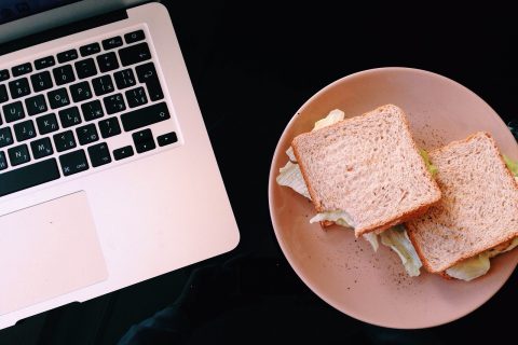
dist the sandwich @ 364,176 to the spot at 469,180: 89 mm
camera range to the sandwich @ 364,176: 657 mm
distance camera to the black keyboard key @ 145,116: 657 mm
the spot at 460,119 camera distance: 666 mm
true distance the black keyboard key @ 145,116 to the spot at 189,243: 111 mm
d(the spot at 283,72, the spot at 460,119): 160 mm
